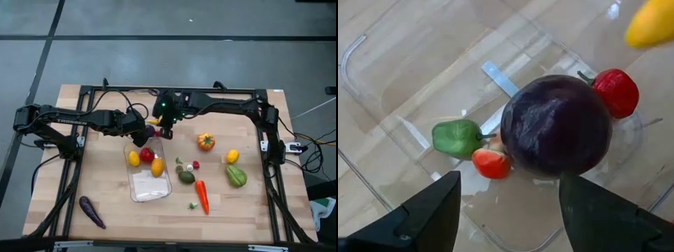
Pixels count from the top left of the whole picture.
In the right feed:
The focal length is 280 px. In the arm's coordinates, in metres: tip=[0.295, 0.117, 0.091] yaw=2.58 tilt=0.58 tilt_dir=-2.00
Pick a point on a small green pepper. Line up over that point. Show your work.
Small green pepper: pixel (458, 138)
Where the gripper would land: (512, 192)
Offset right in the picture ≈ -0.037 m
Offset up in the picture ≈ 0.037 m
Picture right, in the arm's axes = (cos(yaw), sin(yaw)) = (cos(2.58), sin(2.58)) = (-0.846, 0.533)
Picture up, in the arm's axes = (-sin(yaw), cos(yaw)) = (-0.533, -0.846)
Move = offset right · picture right + offset up · picture up = -0.037 · (-0.846, 0.533) + 0.037 · (-0.533, -0.846) = (0.012, -0.051) m
Target = tip + move = (0.295, 0.117) + (0.012, -0.051) = (0.307, 0.066) m
Distance to move = √(0.012² + (-0.051)²) = 0.052 m
Already lined up (within 0.02 m)? 0.052 ≥ 0.02, so no
